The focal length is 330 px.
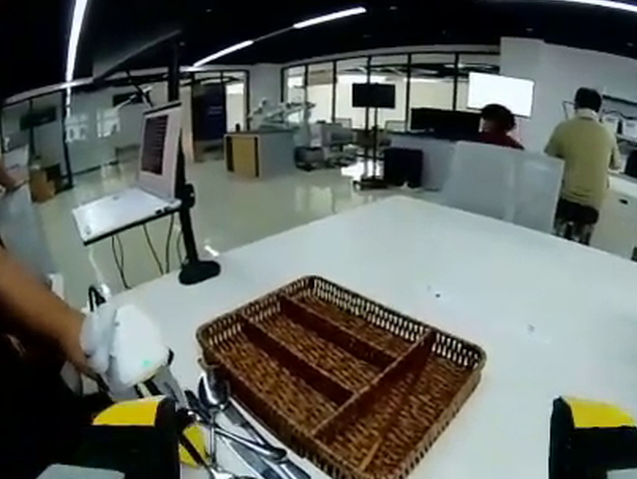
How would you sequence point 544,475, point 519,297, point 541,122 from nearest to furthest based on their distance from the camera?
point 544,475
point 519,297
point 541,122

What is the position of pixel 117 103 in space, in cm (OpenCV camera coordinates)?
(-376.3, -253.0, 501.2)

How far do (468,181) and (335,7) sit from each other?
4278mm

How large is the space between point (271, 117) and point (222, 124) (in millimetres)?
1185

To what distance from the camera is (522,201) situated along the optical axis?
1.054m

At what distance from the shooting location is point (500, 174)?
1.110 meters

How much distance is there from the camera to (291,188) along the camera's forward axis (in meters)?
4.582

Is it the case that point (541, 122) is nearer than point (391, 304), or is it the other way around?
point (391, 304)

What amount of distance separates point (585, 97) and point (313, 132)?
14.513ft

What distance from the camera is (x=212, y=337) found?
1.637 ft

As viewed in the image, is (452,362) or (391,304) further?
(391,304)

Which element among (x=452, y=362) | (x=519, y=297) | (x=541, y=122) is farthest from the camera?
(x=541, y=122)

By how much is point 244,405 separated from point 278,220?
3067 millimetres

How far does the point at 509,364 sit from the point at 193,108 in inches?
257.76

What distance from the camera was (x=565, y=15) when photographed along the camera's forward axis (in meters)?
2.747

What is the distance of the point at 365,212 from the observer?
115.3 cm

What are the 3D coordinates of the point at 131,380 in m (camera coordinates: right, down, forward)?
(-0.166, 0.117, 0.239)

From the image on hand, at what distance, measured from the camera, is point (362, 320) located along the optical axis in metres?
0.558

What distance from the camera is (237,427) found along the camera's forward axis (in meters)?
0.361

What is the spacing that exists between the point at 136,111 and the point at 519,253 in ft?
20.909

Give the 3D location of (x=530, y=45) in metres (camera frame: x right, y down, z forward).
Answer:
(3.091, -3.072, 3.707)

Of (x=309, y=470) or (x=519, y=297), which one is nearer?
(x=309, y=470)

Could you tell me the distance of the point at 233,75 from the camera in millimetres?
5946
